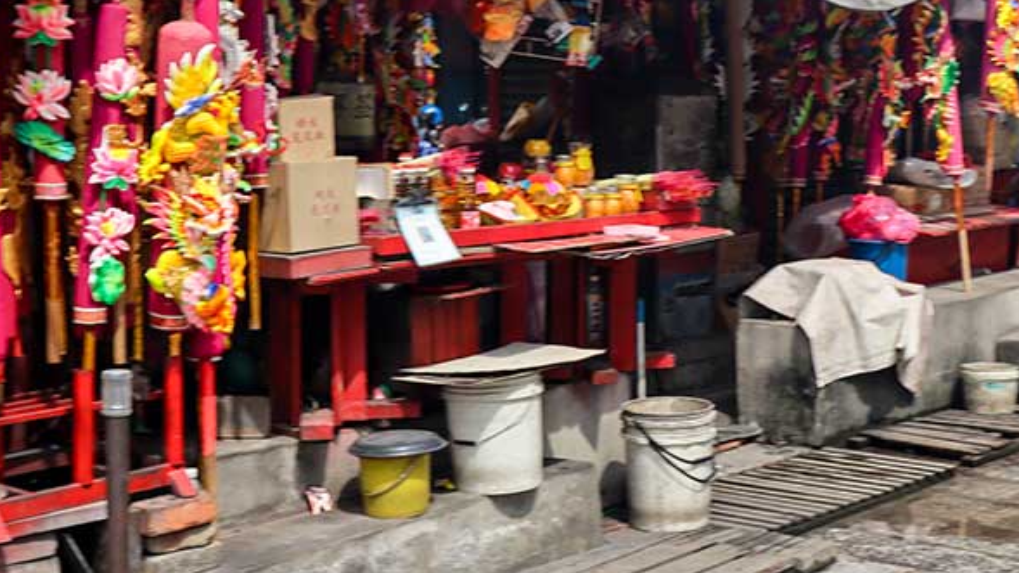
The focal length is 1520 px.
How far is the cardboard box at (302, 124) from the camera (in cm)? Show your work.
Edge pixels: (305, 95), (305, 161)
Real span ≈ 31.0 cm
Span in pixels = 161 − 95 = 66 px
Distance = focal length × real span / span in pixels = 1520 × 31.0 / 66 = 713.9 cm
